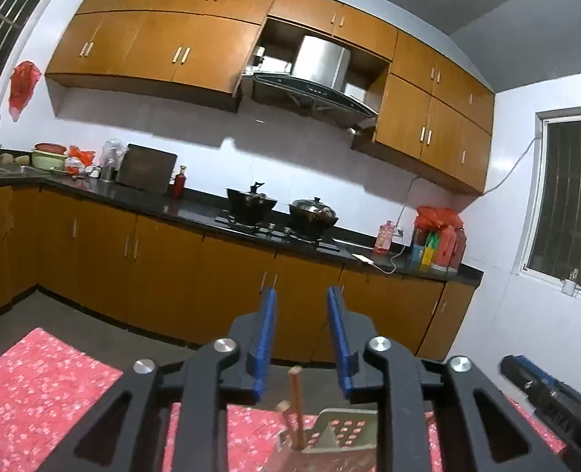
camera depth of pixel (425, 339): 1.67 m
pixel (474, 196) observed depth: 1.90 m
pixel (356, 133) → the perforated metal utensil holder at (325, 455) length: 2.01 m
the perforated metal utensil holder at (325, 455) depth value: 0.21 m
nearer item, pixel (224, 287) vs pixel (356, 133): pixel (224, 287)
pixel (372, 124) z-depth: 1.61 m
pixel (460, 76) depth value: 1.58 m
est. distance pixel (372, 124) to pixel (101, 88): 2.07 m
